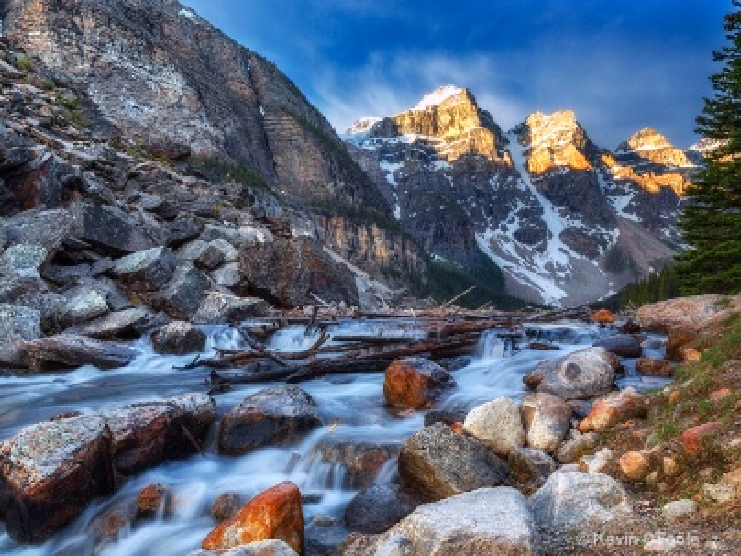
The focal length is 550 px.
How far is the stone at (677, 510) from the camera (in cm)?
388.3
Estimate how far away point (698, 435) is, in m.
4.480
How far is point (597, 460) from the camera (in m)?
5.312
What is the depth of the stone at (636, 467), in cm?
474.0
